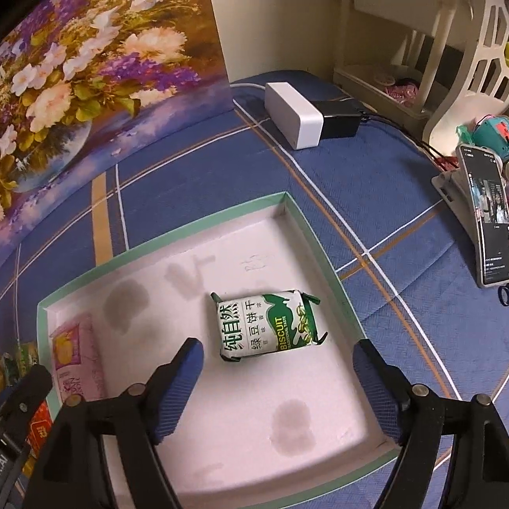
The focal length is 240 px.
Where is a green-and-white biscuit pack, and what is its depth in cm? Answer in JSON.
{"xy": [268, 325], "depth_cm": 16.0}
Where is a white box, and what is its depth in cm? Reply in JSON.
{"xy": [295, 112], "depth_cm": 21.7}
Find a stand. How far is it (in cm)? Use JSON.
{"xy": [458, 194], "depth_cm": 22.8}
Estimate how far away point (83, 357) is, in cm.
15.1
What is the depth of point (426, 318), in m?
0.185
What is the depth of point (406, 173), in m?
0.247
